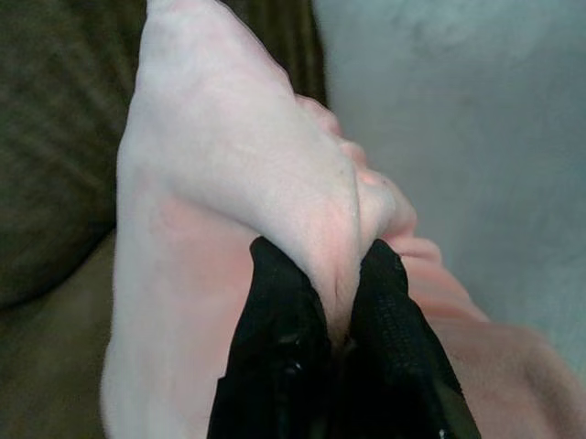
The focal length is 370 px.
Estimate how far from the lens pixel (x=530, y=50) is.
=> That's 21.9 centimetres.
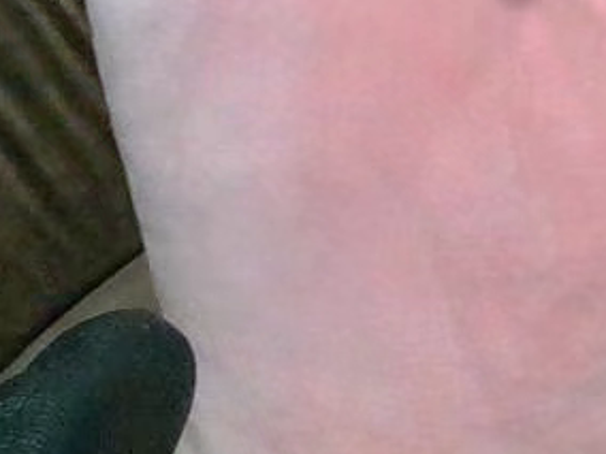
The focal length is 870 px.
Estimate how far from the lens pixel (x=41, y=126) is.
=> That's 62.3 centimetres.
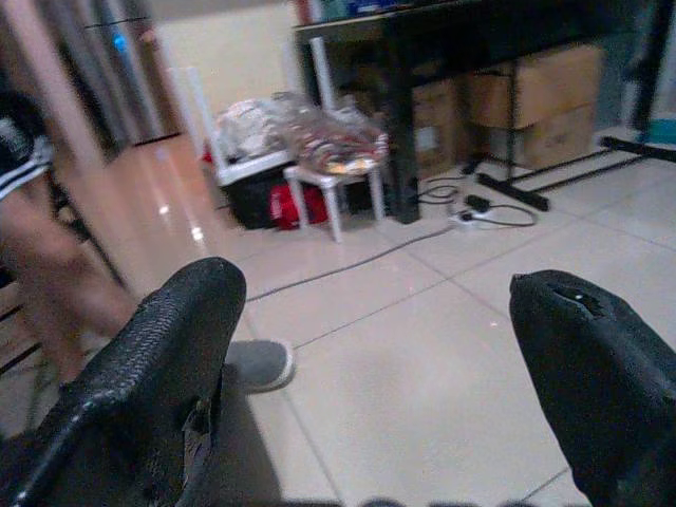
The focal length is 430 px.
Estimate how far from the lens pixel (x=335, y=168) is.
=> That's 132.6 centimetres.
